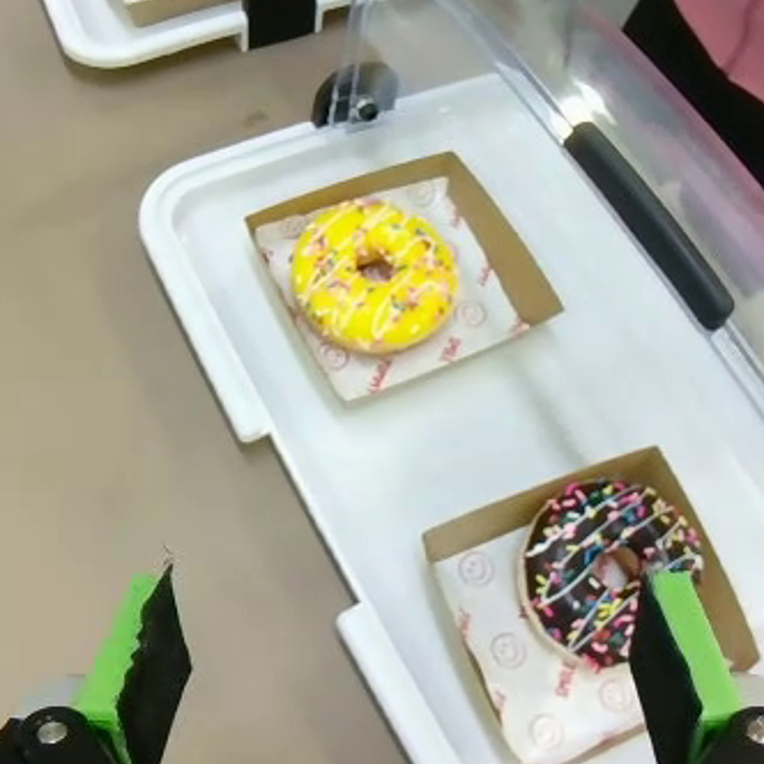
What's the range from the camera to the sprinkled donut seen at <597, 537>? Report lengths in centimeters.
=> ~39.5 centimeters
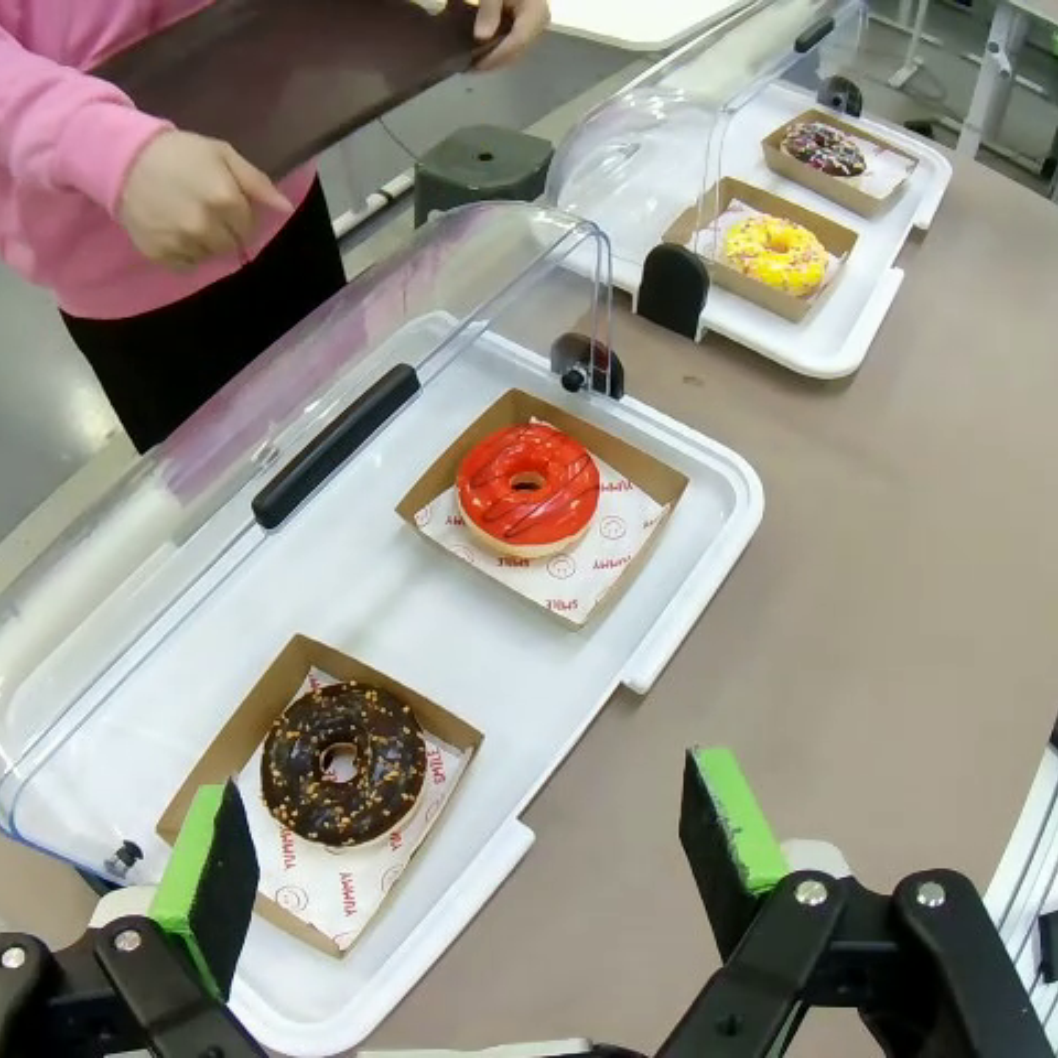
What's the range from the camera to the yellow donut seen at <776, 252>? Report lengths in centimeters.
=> ~61.2 centimeters
